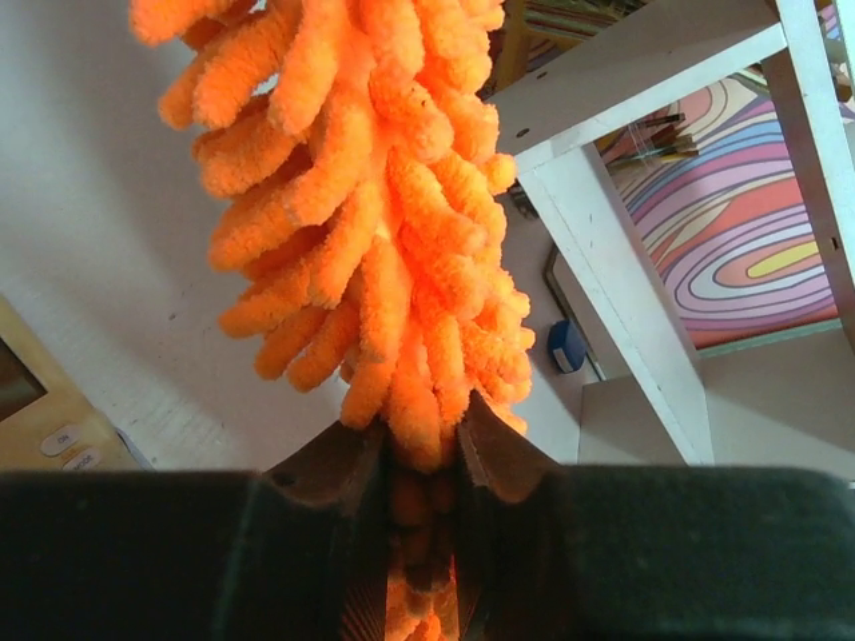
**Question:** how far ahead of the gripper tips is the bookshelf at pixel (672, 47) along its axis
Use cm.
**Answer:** 18.3 centimeters

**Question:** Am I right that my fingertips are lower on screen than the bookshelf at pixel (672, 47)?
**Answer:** yes

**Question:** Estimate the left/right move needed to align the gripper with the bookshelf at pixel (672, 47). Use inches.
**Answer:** right: 4.8 inches

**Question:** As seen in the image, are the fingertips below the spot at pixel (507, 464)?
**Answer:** no

